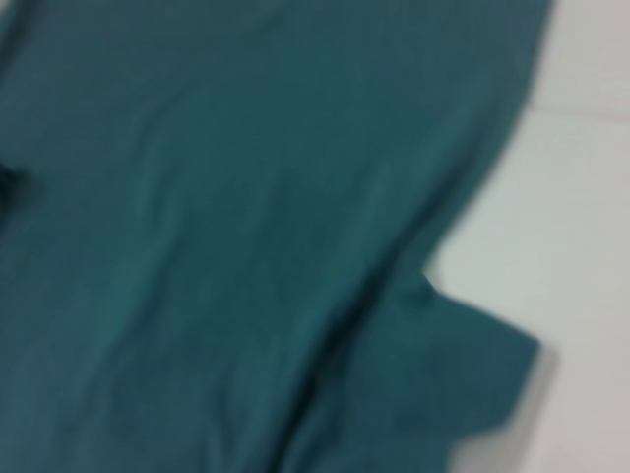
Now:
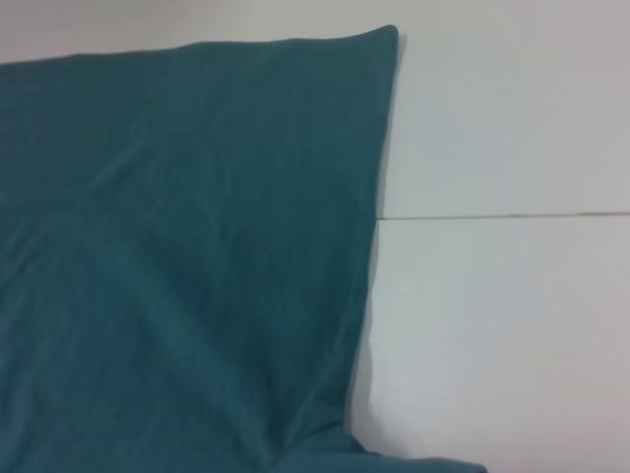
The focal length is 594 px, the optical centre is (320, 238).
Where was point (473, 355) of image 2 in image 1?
out of view
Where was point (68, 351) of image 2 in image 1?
[238, 205]
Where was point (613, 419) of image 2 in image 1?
out of view
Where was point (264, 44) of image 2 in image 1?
out of view
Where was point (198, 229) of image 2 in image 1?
[369, 106]
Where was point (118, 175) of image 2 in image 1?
[289, 42]
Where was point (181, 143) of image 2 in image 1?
[355, 15]
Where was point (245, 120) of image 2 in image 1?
out of view
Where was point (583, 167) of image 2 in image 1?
out of view
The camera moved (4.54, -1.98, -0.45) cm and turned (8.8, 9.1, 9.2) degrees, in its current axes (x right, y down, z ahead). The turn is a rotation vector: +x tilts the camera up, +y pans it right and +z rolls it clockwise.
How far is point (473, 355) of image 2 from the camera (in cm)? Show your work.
Match in image 1: out of view, so can't triangulate
Depth ~ 32.6 cm
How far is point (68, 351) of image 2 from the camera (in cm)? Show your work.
Match in image 1: (238, 205)
Lens distortion: small
With the camera's turn undone = (238, 205) rotated by (-8.8, -9.1, -9.2) degrees = (141, 319)
Disparity in x = 141 - 68 = 73 px
Pixels from centre = 141 - 320 = -179 px
Depth = (focal length * move right - pixels from centre * move ahead) / disparity = (594 * 4.54 - (-179) * (-0.45)) / 73 = (2696.76 - 80.55) / 73 = 2616.21 / 73 = 35.8 cm
